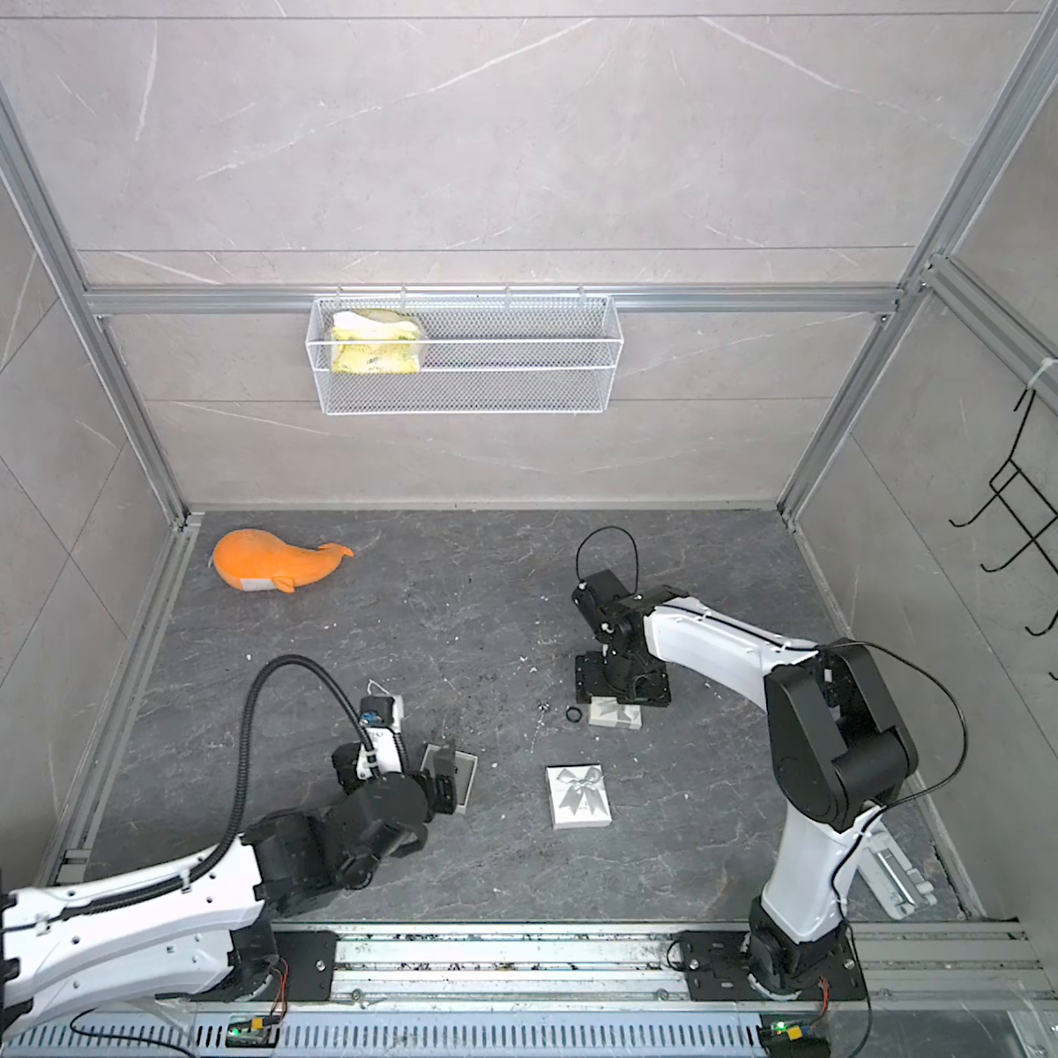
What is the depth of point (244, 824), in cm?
56.1
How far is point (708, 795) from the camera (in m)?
0.884
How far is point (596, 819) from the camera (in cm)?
83.1
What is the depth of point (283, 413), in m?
1.098
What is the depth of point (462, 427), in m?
1.116
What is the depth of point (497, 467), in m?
1.193
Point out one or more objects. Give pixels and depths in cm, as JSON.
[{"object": "orange plush whale", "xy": [257, 561], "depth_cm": 105.6}]
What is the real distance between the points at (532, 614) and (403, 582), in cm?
22.8
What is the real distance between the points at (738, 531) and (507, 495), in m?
0.436
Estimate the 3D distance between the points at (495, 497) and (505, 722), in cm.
47.5
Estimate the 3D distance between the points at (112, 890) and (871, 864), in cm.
86.8
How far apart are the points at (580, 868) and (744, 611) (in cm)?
52.0
